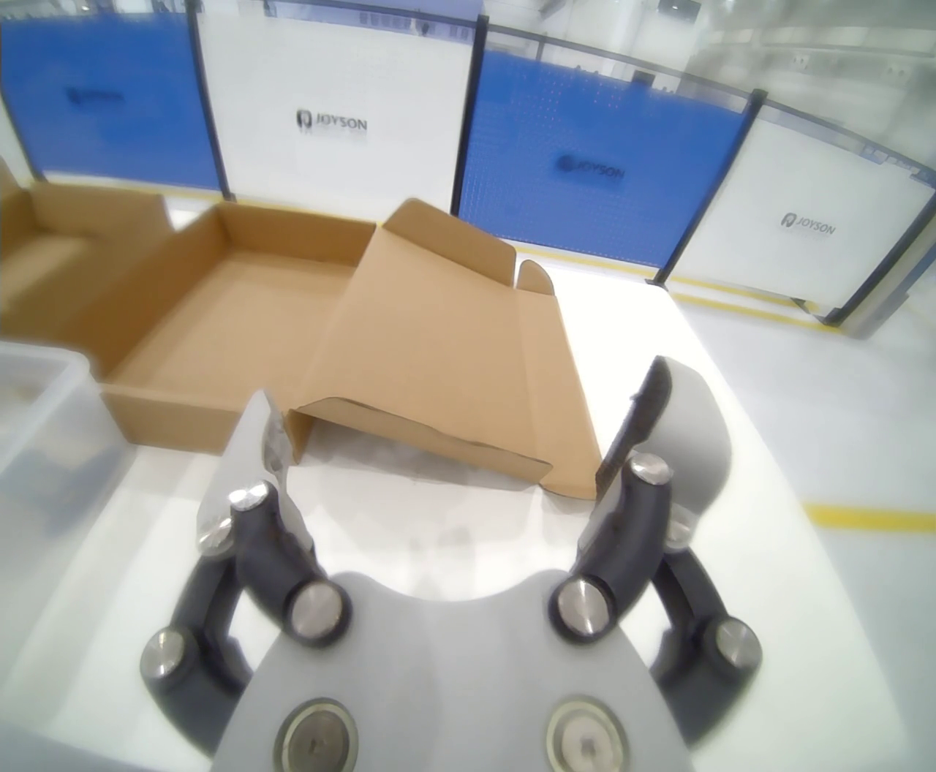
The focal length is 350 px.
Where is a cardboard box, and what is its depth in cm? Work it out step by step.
Position in the image: (404, 330)
Edge pixels: (98, 299), (571, 357)
Apparent size = √((571 - 98)² + (357 - 299)²) = 477 px
True size ≈ 48.4 cm
Distance from the camera = focal length · true size / apparent size = 350 · 48.4 / 477 = 35.5 cm
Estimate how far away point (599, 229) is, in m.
2.281
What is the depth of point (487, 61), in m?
1.705
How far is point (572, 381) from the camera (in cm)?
39.6
